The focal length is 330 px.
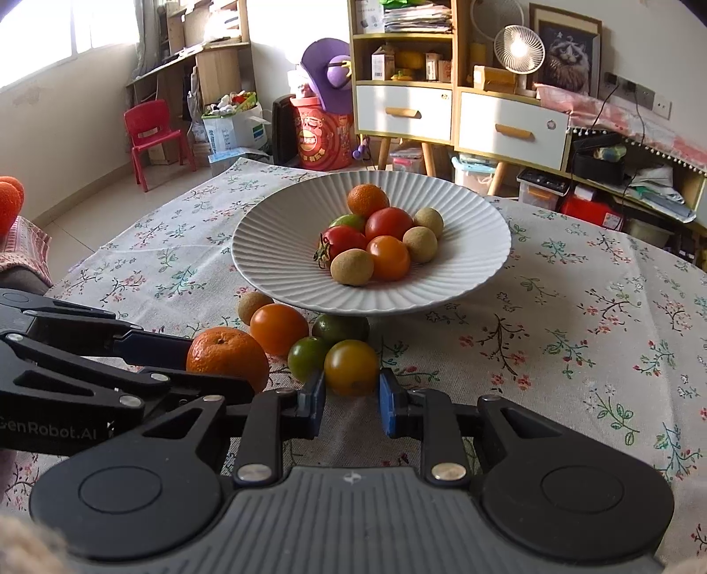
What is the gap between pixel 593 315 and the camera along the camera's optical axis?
200 mm

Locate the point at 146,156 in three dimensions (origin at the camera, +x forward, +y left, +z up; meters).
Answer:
(1.919, 1.506, 1.059)

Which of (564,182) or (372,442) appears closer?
(372,442)

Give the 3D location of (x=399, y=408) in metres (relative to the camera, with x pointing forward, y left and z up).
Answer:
(0.100, -0.015, -0.034)

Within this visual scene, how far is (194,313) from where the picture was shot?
0.237 metres

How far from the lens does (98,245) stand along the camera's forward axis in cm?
106.9

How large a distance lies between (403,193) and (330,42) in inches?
46.79

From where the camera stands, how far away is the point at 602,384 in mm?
156

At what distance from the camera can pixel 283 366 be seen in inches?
7.73

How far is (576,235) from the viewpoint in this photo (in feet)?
0.937

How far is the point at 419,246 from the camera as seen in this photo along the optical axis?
0.229 meters

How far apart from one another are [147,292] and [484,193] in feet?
3.698

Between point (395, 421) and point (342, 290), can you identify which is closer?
point (395, 421)

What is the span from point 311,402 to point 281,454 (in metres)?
0.038

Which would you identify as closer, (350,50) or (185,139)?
(350,50)

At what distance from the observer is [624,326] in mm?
186

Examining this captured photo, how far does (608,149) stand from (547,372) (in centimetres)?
97.4

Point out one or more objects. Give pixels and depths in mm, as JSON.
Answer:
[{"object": "small fan", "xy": [518, 49], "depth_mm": 748}, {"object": "yellow-and-white cabinet", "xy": [465, 112], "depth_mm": 893}, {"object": "white ribbed plate", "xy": [274, 252], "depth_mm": 240}, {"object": "tangerine", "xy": [228, 358], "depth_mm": 138}, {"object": "yellow-green tomato", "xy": [351, 367], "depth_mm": 144}]
